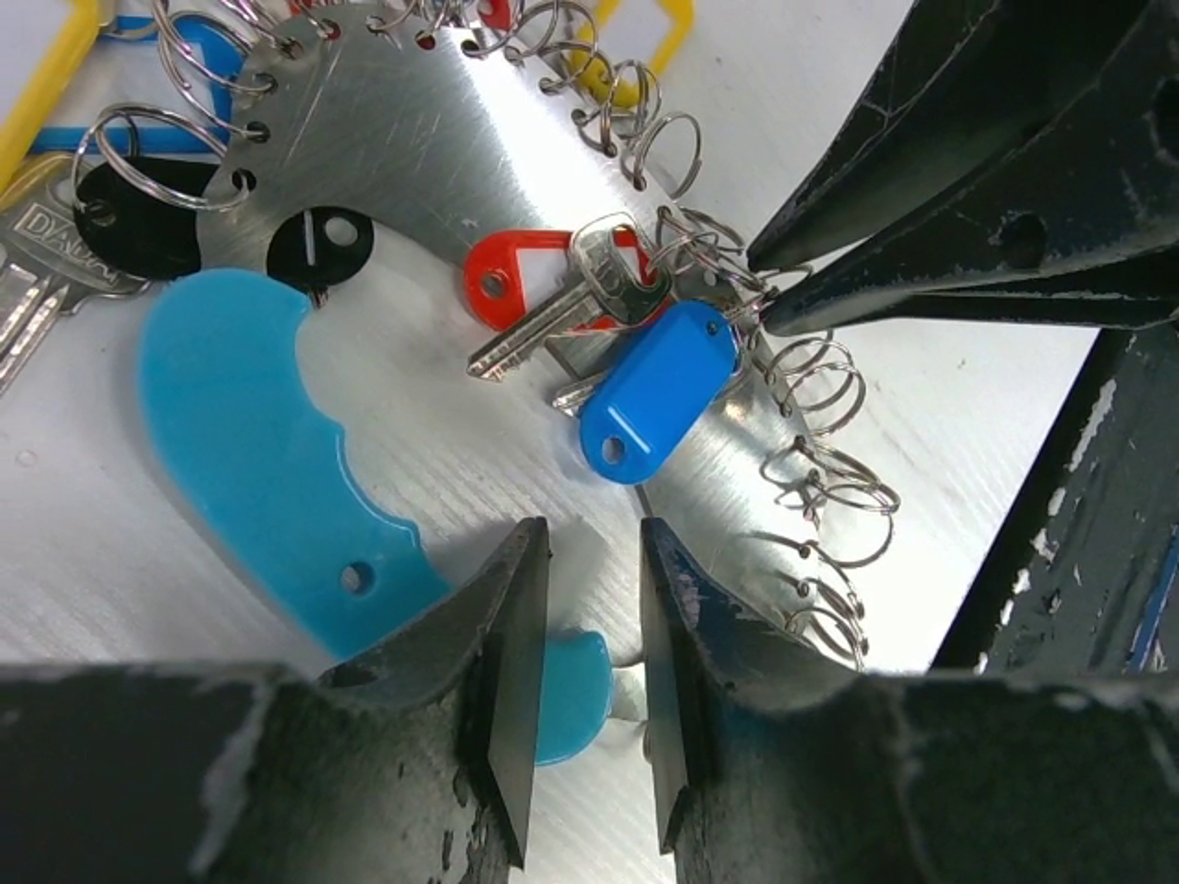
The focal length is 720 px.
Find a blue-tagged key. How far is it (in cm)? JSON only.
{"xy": [677, 367], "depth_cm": 16.0}
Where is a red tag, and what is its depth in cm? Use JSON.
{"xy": [492, 280], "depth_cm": 15.1}
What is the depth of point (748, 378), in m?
0.181
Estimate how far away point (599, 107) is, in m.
0.168
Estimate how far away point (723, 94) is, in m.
0.194
